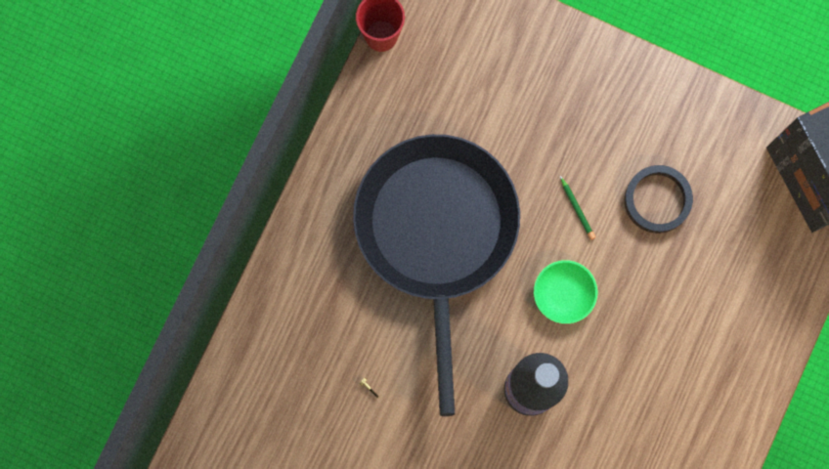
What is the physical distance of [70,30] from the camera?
339.5 cm

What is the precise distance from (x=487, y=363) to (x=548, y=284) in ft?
0.477

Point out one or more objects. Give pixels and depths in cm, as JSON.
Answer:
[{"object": "bowl", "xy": [565, 291], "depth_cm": 253.5}, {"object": "bottle", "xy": [536, 384], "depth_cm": 225.6}]

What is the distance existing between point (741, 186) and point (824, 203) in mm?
164

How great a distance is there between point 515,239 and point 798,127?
0.425 metres

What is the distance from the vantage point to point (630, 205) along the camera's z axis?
2.535 meters

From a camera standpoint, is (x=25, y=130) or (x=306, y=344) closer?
(x=306, y=344)

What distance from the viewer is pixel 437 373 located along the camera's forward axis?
2.466 meters

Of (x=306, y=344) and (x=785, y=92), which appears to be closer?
(x=306, y=344)

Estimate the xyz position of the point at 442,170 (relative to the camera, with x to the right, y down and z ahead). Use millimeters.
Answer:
(41, -94, 2561)

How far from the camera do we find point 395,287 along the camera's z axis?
2493mm

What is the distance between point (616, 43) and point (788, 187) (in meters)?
0.329

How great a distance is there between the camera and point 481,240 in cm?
254.6

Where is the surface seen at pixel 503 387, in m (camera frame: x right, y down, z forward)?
(0.129, 0.220, 2.517)

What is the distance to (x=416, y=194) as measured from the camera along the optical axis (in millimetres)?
2555

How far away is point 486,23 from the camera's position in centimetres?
259.8

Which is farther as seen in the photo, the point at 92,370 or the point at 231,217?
the point at 92,370

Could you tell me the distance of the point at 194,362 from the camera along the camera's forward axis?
270.3cm
